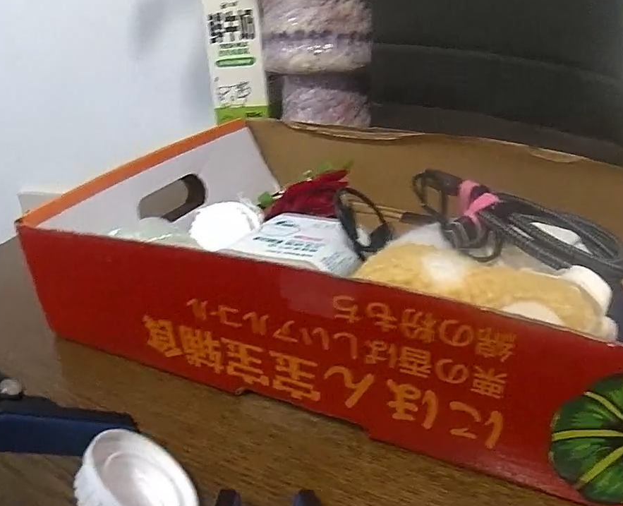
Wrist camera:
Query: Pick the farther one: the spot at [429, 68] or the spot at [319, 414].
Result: the spot at [429, 68]
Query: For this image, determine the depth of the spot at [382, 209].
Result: 403 millimetres
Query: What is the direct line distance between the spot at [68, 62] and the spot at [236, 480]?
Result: 989 millimetres
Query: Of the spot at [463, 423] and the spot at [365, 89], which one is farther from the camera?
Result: the spot at [365, 89]
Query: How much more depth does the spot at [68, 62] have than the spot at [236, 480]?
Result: 743 millimetres
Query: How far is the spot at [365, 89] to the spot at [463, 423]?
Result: 483 millimetres
